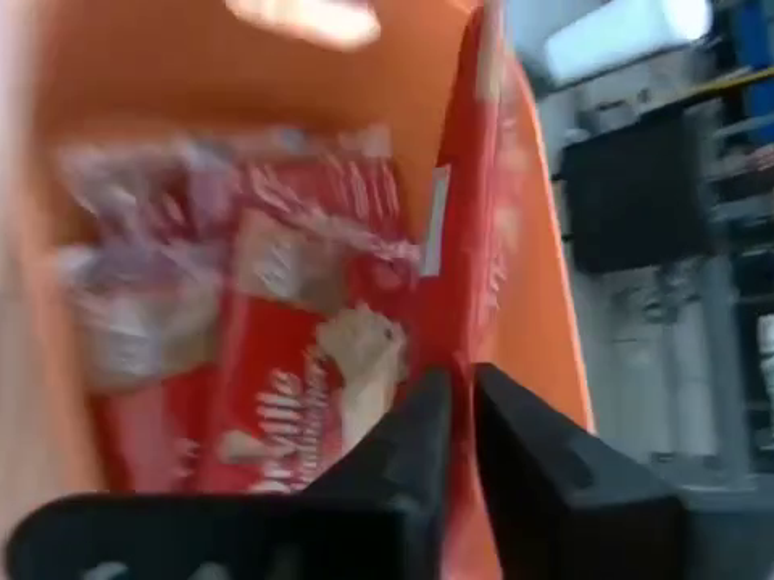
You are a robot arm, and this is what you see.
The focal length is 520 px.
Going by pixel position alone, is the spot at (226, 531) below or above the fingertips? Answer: below
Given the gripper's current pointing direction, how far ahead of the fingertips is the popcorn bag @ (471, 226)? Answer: 0.9 centimetres
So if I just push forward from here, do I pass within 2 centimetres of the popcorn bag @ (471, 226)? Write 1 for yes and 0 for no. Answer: 0
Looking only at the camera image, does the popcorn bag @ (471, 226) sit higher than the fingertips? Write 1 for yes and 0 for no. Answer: 1
